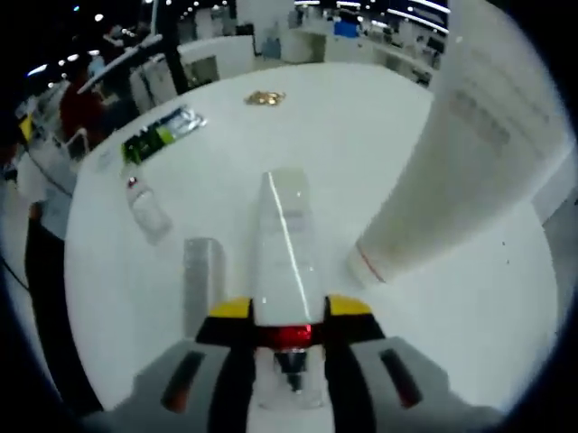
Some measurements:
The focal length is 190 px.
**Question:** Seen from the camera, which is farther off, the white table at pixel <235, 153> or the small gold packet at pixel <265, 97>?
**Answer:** the small gold packet

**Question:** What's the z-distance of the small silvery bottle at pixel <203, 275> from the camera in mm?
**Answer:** 118 mm

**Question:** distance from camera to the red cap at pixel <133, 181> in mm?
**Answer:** 158 mm

